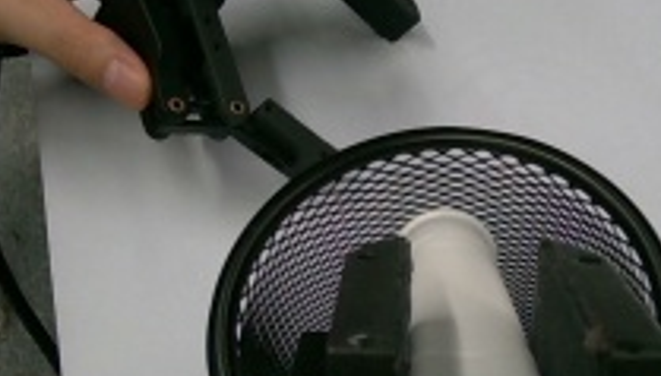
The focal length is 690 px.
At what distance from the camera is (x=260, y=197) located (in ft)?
0.934

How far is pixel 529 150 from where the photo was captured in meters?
0.152

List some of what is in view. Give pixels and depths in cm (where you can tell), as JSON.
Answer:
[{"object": "tube", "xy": [469, 352]}, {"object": "cup", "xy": [289, 251], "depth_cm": 16.2}]

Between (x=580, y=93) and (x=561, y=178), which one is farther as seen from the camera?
(x=580, y=93)

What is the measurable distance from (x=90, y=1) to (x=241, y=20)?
0.263ft

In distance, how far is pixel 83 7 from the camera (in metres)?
0.371

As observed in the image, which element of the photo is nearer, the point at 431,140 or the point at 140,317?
the point at 431,140

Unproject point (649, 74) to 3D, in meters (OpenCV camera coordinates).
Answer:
(0.138, -0.049, 0.287)

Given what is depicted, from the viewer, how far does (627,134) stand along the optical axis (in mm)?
269

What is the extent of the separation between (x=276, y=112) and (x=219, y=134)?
23 mm

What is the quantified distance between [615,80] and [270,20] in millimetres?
170

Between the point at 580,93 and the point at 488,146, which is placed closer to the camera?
the point at 488,146

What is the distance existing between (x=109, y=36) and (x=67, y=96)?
0.334ft

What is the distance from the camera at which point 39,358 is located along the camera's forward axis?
107.7 centimetres

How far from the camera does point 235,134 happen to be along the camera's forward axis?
26.5cm

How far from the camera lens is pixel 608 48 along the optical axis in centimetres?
30.1

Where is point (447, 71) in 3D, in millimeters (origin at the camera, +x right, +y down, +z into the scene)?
(53, -52, 311)

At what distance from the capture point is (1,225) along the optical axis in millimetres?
1247
